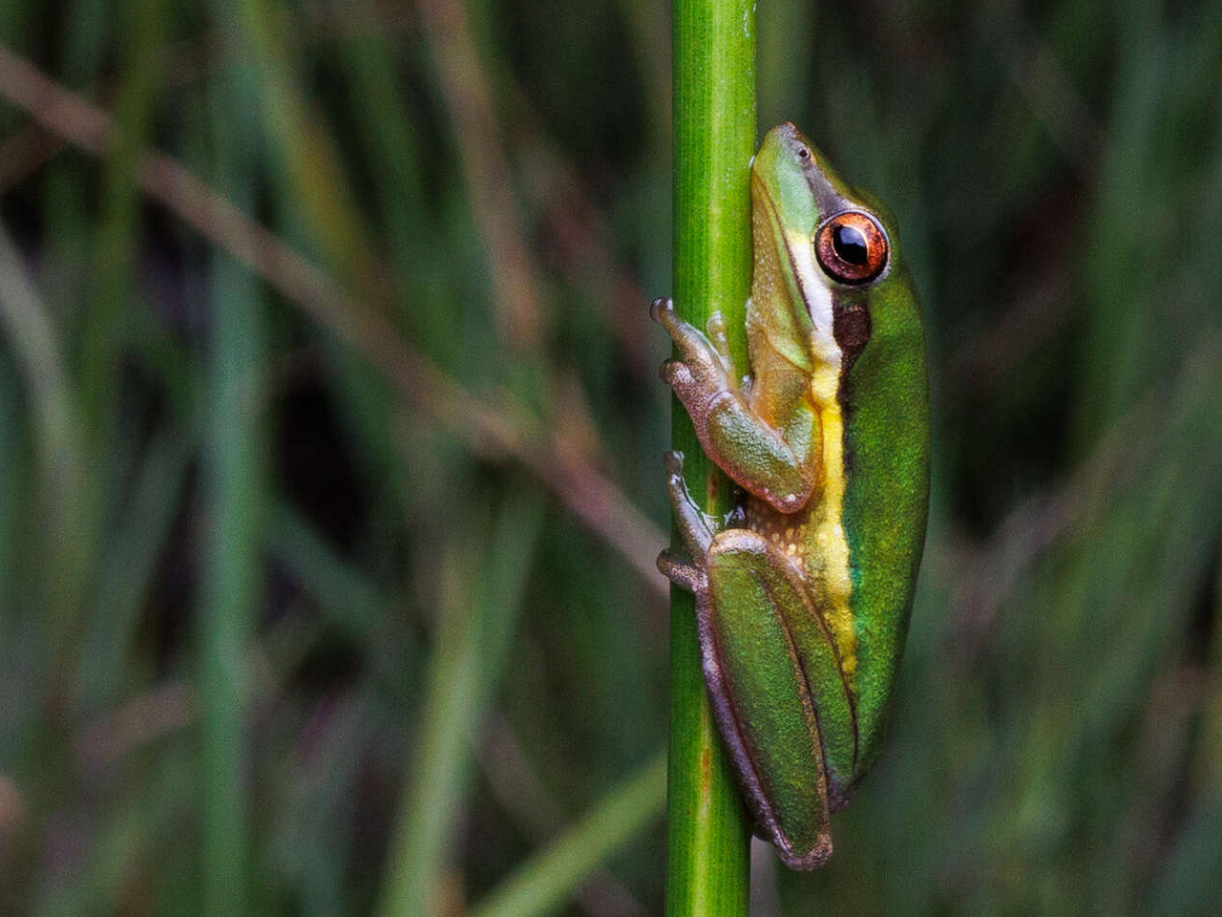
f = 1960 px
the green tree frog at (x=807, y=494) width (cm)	1
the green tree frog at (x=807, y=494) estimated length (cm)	3
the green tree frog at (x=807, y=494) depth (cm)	7
